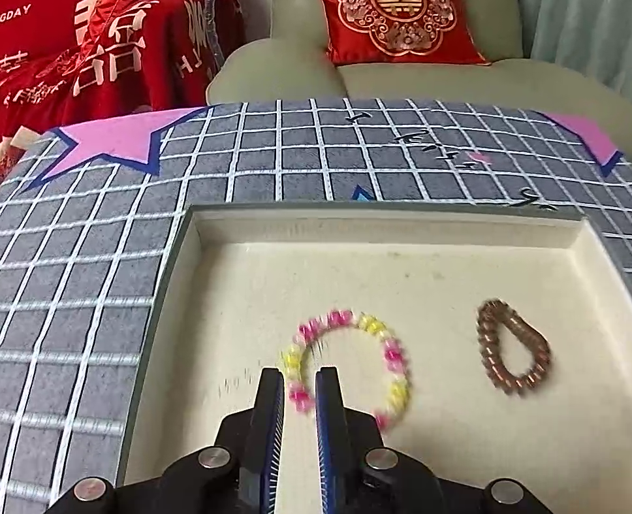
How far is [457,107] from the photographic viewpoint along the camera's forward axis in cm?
45.3

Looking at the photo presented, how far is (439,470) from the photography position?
0.165m

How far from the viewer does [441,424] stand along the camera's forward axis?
182 millimetres

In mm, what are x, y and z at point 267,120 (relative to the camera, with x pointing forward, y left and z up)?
(410, 51, 146)

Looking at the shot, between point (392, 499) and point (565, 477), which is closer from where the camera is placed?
point (392, 499)

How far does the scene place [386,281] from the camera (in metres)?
0.249

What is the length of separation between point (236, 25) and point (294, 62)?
0.741m

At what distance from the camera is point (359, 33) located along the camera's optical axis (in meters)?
0.856

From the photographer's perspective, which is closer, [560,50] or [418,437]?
[418,437]

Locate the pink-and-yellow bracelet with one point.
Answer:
(350, 369)

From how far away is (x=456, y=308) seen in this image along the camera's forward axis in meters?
0.234

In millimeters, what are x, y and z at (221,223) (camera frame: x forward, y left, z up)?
(257, 62, 22)

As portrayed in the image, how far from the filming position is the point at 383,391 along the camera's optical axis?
0.195 metres

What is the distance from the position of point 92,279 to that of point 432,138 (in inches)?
13.19

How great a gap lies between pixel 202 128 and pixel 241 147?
0.229ft

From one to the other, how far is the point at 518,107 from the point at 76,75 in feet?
3.087

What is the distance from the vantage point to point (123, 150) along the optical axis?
0.374 meters

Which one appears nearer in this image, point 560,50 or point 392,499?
point 392,499
